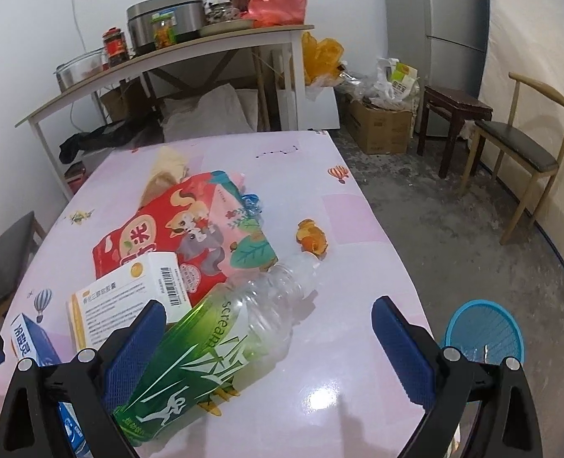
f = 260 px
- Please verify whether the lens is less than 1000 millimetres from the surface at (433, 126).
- No.
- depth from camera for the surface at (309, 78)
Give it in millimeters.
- 1451 millimetres.
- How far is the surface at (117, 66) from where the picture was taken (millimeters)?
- 547 millimetres.
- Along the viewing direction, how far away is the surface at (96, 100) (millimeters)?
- 1087 millimetres.
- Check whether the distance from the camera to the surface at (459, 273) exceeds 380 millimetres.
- Yes.
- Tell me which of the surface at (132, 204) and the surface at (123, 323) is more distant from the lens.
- The surface at (132, 204).
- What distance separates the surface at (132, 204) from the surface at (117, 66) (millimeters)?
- 538 millimetres.
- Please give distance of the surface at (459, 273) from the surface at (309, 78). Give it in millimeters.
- 1406 millimetres.
